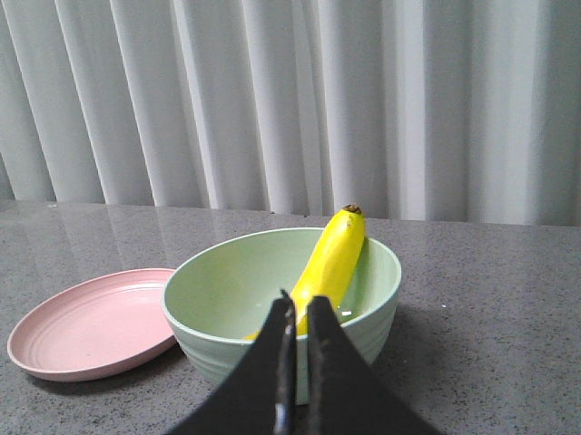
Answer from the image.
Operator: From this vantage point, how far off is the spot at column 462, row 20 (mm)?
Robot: 620
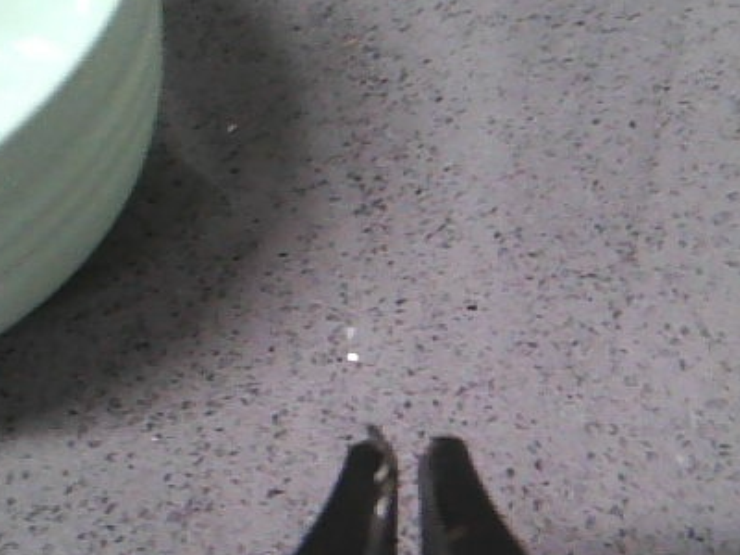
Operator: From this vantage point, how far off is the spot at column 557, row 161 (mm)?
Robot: 283
